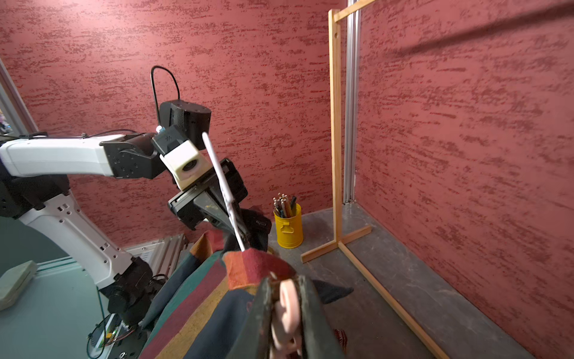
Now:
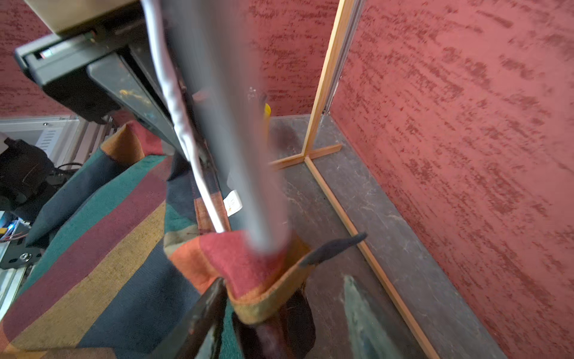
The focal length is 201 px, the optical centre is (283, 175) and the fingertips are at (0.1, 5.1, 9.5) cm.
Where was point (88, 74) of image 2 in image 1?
[193, 203]
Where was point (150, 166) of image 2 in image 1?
[216, 258]
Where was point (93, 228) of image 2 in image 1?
[183, 302]
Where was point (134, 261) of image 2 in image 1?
[204, 319]
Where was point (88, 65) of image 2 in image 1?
[193, 199]
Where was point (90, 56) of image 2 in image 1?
[194, 195]
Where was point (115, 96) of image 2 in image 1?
[203, 209]
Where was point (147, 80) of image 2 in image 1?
[217, 199]
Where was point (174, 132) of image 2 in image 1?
[229, 220]
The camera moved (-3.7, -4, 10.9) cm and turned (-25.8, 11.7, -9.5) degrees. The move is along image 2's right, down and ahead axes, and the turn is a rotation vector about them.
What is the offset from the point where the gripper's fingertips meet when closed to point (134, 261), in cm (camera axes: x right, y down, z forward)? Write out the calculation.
Match in image 1: (204, 319)
Lens distortion: small, but non-square pixels can throw off triangulation
Depth by eye: about 15.9 cm
Right of the camera: about -11.8 cm
Down from the camera: about 6.3 cm
Offset = (right, down, depth) - fingertips = (-11.8, 6.3, 15.9) - (0.1, 5.1, 9.5) = (-11.9, 1.2, 6.4) cm
Between the fingers? no
